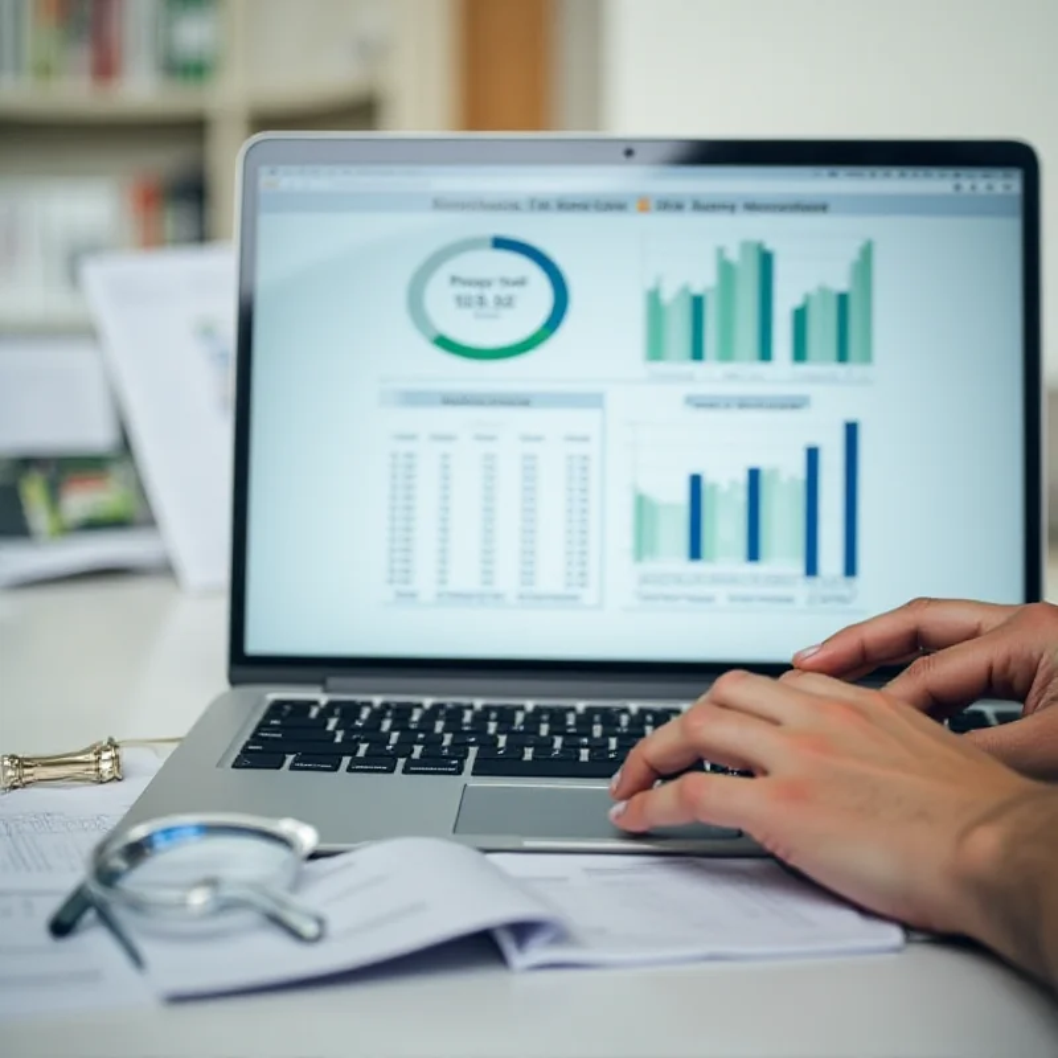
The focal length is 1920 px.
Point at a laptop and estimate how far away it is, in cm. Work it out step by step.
Location: (595, 458)
Edge pixels: (126, 821), (1032, 226)
Size in the image = sqrt((1032 - 126)**2 + (821 - 226)**2) = 1084 px
Physical size ~ 42.9 cm
Depth = focal length * physical size / size in the image = 1920 * 42.9 / 1084 = 76.0 cm
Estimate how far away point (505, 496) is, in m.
0.760
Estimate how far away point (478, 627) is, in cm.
75.4
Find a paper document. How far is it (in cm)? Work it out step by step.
Location: (515, 913)
Edge pixels: (128, 929), (890, 923)
Size in the image = sqrt((890 - 128)**2 + (929 - 923)**2) = 762 px
Physical size ~ 20.3 cm
Depth = focal length * physical size / size in the image = 1920 * 20.3 / 762 = 51.1 cm
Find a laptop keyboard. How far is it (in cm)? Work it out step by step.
Location: (470, 735)
Edge pixels: (242, 746), (1015, 714)
Size in the image = sqrt((1015 - 242)**2 + (746 - 714)**2) = 774 px
Physical size ~ 26.8 cm
Depth = focal length * physical size / size in the image = 1920 * 26.8 / 774 = 66.5 cm
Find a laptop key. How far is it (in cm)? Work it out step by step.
Location: (544, 769)
Edge pixels: (474, 767), (614, 770)
Size in the image = sqrt((614 - 474)**2 + (770 - 767)**2) = 140 px
Physical size ~ 4.6 cm
Depth = focal length * physical size / size in the image = 1920 * 4.6 / 140 = 63.1 cm
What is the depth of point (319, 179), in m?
0.769
